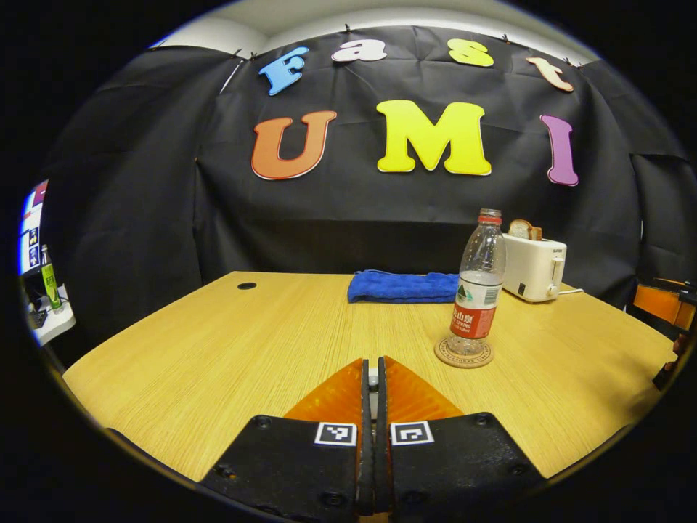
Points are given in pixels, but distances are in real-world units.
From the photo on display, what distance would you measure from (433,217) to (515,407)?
1.857 feet

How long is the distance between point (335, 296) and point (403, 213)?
0.324 metres

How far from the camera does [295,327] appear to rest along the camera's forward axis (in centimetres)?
36.3

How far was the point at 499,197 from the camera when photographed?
0.548m

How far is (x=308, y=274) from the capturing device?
27.23 inches

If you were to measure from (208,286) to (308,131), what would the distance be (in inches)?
25.04

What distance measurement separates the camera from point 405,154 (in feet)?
1.990

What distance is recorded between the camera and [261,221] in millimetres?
718

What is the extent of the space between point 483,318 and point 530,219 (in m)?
0.539

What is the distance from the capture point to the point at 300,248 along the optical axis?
28.16 inches

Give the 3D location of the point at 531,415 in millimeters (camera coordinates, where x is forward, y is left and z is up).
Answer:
(122, -174, -173)

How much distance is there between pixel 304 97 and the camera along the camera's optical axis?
0.662m

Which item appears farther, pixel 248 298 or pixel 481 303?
pixel 248 298

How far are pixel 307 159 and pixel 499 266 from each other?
2.191ft

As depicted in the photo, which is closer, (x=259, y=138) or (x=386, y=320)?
(x=386, y=320)

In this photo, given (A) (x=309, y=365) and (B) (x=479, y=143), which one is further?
(B) (x=479, y=143)

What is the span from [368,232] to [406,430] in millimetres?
621

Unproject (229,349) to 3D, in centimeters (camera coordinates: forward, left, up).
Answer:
(28.2, 17.5, -14.1)

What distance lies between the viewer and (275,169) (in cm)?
69.8

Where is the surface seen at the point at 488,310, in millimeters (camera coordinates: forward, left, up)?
(237, -168, -67)

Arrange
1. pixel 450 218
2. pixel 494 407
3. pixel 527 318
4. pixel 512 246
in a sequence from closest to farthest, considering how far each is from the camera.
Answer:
pixel 494 407 < pixel 527 318 < pixel 512 246 < pixel 450 218

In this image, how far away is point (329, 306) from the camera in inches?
17.78

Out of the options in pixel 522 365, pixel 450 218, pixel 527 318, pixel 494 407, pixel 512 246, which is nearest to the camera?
pixel 494 407
